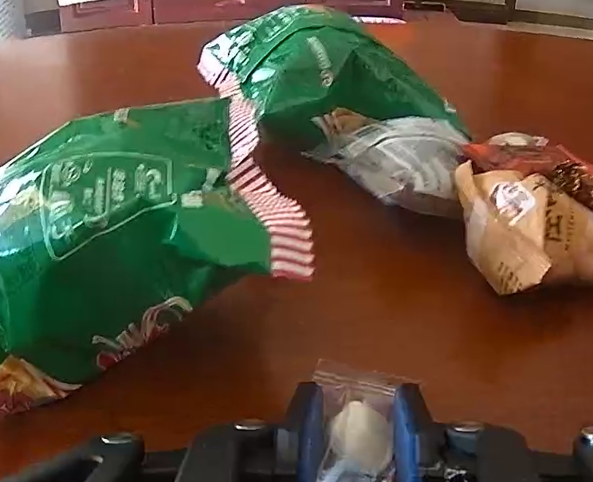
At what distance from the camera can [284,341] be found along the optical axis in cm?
21.1

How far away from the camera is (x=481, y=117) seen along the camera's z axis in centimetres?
36.5

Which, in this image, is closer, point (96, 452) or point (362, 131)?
point (96, 452)

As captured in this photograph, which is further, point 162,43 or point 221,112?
point 162,43

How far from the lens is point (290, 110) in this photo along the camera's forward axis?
0.272m

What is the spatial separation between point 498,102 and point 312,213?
0.627 ft

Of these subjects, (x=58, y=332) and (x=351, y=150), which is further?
(x=351, y=150)

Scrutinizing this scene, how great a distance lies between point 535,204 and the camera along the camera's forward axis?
0.208 m

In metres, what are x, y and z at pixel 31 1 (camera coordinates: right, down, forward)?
(-1.102, -0.975, 2.136)

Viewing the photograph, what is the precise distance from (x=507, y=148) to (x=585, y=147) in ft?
0.267

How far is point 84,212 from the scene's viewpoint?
0.160 metres

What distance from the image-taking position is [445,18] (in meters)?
2.079

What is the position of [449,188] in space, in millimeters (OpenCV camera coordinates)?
(63, -22, 240)

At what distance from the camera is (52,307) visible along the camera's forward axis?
0.161m

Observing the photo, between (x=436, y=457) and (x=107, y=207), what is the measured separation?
0.110 metres

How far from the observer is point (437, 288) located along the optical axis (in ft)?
0.760

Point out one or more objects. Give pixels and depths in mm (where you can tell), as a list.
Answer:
- brown table (440, 302): 226 mm
- clear-wrapped white lollipop (358, 448)

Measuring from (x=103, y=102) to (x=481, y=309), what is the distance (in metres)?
0.295
